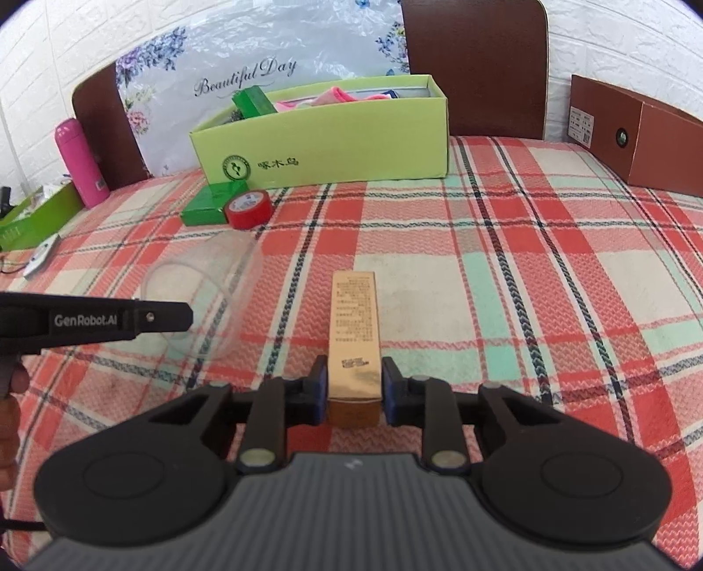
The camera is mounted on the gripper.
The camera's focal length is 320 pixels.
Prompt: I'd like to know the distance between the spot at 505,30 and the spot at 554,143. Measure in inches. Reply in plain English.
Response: Roughly 7.0 inches in a straight line.

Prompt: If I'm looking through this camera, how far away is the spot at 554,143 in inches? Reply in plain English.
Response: It's about 14.7 inches away.

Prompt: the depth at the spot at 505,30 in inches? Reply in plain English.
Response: About 12.2 inches from the camera.

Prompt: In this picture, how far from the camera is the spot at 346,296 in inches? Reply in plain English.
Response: Approximately 6.2 inches.

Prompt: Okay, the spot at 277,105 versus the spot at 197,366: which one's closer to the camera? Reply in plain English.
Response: The spot at 197,366 is in front.

